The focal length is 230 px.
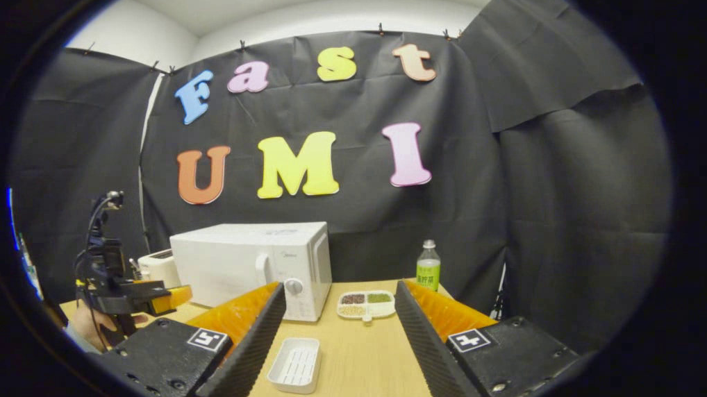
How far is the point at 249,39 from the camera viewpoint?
36.61 inches

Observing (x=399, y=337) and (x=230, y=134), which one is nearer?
(x=399, y=337)

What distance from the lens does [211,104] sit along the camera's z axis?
860 mm

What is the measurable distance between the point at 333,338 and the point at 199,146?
104.7 centimetres

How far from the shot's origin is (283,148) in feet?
2.96

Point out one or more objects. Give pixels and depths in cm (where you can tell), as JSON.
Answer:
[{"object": "microwave", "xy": [252, 266], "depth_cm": 44.7}, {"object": "shallow white ribbed tray", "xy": [296, 364], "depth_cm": 26.8}, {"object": "table", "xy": [360, 380]}]

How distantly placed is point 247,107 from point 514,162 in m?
1.21

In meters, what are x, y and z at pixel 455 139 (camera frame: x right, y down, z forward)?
(0.433, -0.280, 0.843)

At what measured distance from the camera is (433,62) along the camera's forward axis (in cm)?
87.2

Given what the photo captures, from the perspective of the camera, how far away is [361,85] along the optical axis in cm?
89.1

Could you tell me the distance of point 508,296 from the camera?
2.329ft

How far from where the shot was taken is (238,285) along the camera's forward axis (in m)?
0.45

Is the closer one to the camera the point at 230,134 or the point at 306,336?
the point at 306,336

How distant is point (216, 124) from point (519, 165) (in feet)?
4.42

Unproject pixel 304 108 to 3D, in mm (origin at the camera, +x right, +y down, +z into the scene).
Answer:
(-210, -453, 899)

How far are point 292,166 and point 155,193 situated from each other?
0.77 meters

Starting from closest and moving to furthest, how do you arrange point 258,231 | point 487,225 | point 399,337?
point 399,337 < point 258,231 < point 487,225

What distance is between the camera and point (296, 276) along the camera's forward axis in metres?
0.44
